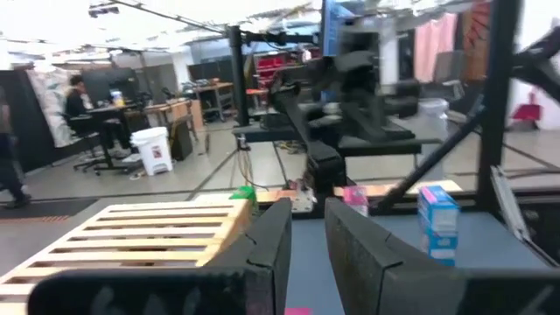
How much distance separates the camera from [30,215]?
3.083m

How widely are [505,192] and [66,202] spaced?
4096mm

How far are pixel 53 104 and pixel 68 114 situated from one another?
0.691 metres

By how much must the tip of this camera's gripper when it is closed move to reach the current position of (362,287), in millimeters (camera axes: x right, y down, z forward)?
(9, 11, -43)

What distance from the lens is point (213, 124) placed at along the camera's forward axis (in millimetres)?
6025

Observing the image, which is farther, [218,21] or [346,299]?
[218,21]

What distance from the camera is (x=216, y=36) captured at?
5.189m

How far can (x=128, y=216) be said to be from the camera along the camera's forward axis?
446 mm

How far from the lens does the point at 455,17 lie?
172.46 inches

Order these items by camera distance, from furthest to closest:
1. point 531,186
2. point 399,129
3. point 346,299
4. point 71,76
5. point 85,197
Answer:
1. point 71,76
2. point 85,197
3. point 399,129
4. point 531,186
5. point 346,299

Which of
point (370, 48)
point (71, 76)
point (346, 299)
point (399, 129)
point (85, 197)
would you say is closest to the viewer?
point (346, 299)

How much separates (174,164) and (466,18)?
16.331 feet

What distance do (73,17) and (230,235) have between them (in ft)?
19.200

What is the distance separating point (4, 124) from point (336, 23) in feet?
13.842

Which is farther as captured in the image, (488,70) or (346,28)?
(488,70)

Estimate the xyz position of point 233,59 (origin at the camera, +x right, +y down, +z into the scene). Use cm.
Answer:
(-19.9, -41.0, 114.4)

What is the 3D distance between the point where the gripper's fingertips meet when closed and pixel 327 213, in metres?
0.016

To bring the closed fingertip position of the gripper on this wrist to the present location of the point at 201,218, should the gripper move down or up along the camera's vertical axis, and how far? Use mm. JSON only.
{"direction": "down", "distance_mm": 65}

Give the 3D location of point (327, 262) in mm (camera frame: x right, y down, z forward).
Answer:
(86, 195, 538)

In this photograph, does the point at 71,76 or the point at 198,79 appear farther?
the point at 198,79

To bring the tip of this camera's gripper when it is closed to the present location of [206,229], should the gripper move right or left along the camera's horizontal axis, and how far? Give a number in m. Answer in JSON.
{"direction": "left", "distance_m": 0.112}

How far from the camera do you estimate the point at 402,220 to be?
2.096 ft

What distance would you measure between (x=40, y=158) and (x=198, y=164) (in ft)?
8.511

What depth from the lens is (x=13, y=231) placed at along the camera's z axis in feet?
9.035

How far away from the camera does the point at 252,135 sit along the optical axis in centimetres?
116.7

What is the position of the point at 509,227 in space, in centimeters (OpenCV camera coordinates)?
(45.3, 13.3, 55.9)

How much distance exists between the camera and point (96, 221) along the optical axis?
44.5 centimetres
